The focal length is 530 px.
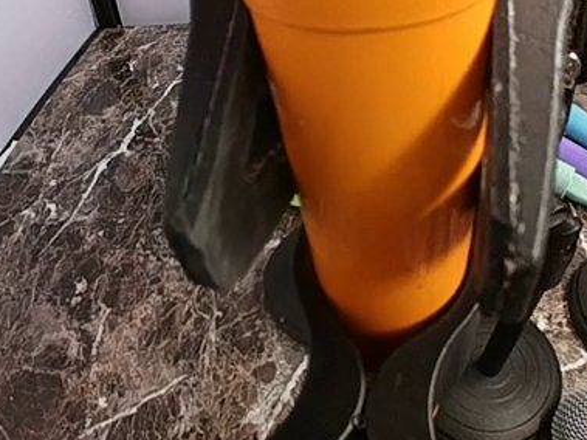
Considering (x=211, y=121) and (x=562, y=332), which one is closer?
(x=211, y=121)

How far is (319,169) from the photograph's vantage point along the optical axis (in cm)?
7.6

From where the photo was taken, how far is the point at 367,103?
0.063 metres

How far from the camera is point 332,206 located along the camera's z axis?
8.0cm

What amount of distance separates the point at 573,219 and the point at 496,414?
15.2 cm

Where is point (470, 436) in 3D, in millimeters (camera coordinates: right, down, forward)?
(109, 132, 296)

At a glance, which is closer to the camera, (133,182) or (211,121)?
(211,121)

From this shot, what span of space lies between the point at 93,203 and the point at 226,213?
17.44 inches

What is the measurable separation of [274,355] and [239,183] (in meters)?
0.305

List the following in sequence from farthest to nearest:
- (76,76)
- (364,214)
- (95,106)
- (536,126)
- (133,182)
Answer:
(76,76), (95,106), (133,182), (364,214), (536,126)

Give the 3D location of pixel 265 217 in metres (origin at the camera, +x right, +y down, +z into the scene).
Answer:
(-0.004, 0.000, 0.081)

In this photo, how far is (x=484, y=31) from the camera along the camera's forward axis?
6.0 centimetres

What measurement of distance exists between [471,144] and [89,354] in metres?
0.362

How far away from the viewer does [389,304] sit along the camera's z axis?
0.096 metres

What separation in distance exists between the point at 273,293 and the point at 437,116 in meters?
0.326

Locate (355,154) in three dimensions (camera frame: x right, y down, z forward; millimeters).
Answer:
(8, -9, 70)

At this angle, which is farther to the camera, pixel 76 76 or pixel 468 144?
pixel 76 76

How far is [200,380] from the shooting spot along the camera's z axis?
0.351 m

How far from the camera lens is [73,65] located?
0.691 meters

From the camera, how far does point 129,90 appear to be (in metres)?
0.602

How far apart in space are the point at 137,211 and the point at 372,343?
393mm

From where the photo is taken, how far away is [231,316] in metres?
0.385

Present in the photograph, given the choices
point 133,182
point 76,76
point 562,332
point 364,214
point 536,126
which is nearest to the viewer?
point 536,126
